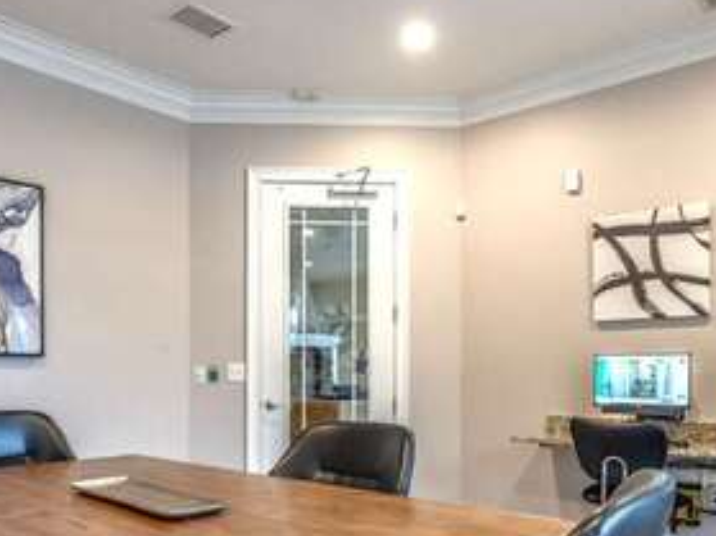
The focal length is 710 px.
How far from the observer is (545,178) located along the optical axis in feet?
14.3

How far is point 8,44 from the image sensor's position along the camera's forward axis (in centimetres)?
373

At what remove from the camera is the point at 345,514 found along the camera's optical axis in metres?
1.65

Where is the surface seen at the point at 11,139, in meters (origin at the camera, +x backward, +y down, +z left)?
(-3.70, -0.63, 1.78)

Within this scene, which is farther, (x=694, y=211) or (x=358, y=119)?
(x=358, y=119)

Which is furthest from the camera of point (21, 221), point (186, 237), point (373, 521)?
point (186, 237)

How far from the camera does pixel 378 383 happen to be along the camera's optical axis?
4436 millimetres

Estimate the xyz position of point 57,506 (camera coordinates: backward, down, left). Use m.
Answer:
(-1.72, 0.61, 0.77)

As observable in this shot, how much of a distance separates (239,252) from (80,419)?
4.56 ft

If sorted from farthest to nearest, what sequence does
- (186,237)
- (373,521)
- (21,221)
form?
(186,237), (21,221), (373,521)

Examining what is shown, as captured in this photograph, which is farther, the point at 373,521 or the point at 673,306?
the point at 673,306

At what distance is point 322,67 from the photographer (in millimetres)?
4220

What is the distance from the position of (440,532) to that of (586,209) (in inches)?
120

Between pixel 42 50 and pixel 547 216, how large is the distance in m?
2.92

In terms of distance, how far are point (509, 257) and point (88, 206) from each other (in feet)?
8.11

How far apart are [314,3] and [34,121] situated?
158 centimetres

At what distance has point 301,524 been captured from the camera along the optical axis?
1541 mm

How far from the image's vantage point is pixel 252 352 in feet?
14.3

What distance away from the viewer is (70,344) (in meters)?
3.79

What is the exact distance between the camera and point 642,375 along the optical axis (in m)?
3.71

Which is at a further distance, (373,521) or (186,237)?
(186,237)

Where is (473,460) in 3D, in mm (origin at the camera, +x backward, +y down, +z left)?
(-4387, 1228, -726)

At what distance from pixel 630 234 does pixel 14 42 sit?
132 inches
